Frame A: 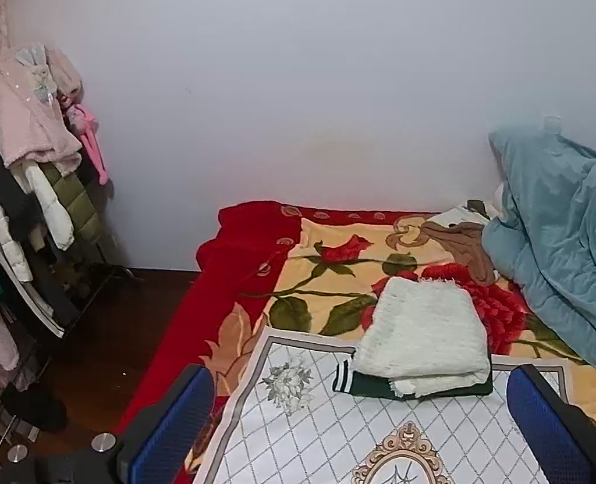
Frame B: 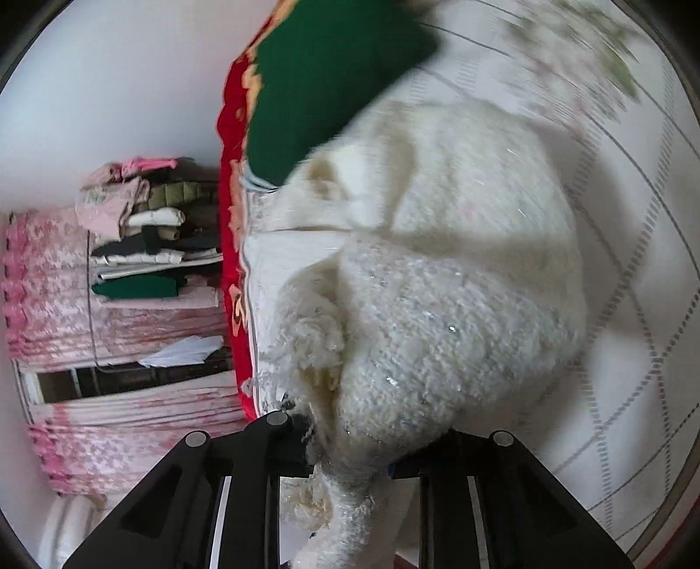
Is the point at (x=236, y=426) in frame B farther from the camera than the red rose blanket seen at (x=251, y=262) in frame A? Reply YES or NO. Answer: YES
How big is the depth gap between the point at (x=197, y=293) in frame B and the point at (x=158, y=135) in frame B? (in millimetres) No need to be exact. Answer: 683
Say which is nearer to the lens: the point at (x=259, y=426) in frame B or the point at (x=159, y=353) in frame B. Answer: point at (x=259, y=426) in frame B
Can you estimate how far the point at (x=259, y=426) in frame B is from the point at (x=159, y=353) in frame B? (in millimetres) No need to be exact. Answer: 1817
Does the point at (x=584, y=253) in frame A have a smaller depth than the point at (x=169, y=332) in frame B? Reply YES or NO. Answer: YES
